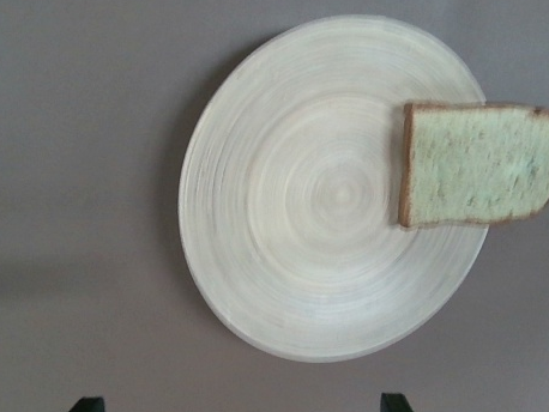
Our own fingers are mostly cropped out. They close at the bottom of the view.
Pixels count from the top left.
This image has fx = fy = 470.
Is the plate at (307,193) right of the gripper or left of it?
From the hand's current position, the plate at (307,193) is to the right.

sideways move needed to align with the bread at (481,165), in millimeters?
Lining my fingers up with the bread at (481,165) takes a sideways move of 195 millimeters to the right.

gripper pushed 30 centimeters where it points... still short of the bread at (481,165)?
no

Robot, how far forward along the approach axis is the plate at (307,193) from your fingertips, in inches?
The approach-axis offset between the TCP and the plate at (307,193) is 10.4 inches.

